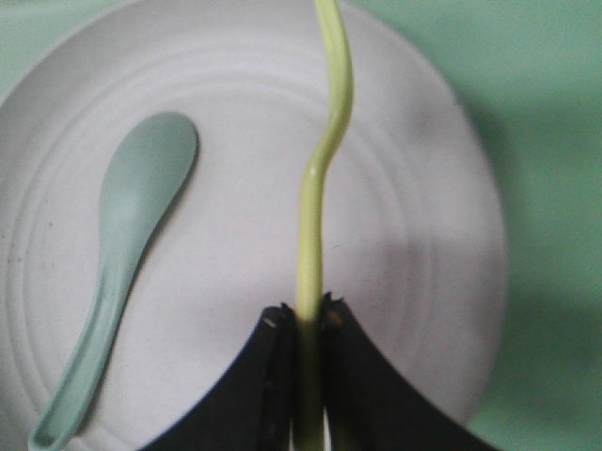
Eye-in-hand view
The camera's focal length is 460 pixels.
depth reading for the spot at (110, 179): 201mm
camera-to-spot at (59, 274) distance: 211mm
the spot at (248, 343) depth: 93mm
more distant of the spot at (592, 206) / the spot at (80, 166): the spot at (80, 166)
Euclidean the spot at (59, 274)–the spot at (592, 206): 225mm
depth to the spot at (218, 80): 206mm
the spot at (232, 239) distance from the spot at (80, 166): 80mm
